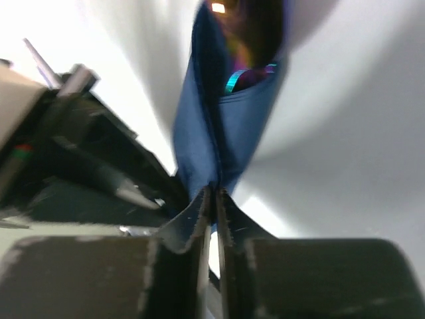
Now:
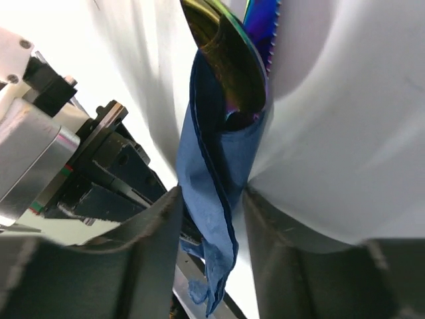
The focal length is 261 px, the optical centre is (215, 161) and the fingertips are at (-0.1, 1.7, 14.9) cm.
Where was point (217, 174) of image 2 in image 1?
[216, 141]
